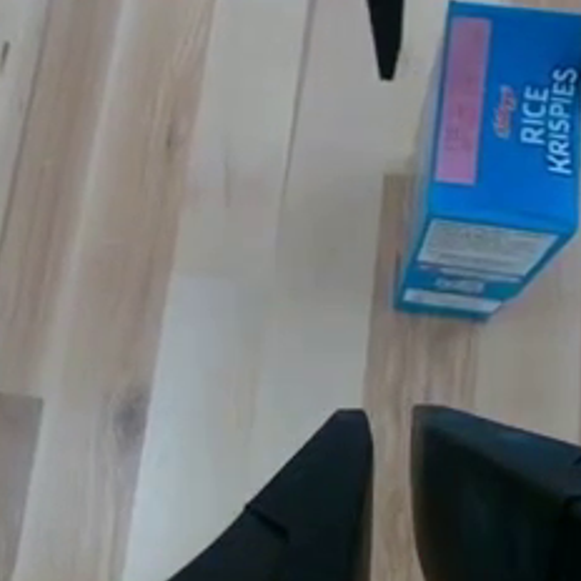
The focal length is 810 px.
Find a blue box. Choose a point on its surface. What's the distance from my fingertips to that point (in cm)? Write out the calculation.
Where the fingertips would meet: pixel (386, 446), depth ≈ 11.0 cm
Blue box: pixel (494, 219), depth ≈ 23.3 cm
Forward = object depth - fingertip depth = 23.3 - 11.0 = 12.3 cm
Right of the fingertips ≈ 4.3 cm
Down from the fingertips ≈ -4.4 cm
Distance = √(forward² + right² + down²) = √(12.3² + 4.3² + (-4.4)²) = 13.8 cm
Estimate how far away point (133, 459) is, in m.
0.334
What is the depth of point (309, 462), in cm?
8.4
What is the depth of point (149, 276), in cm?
35.3
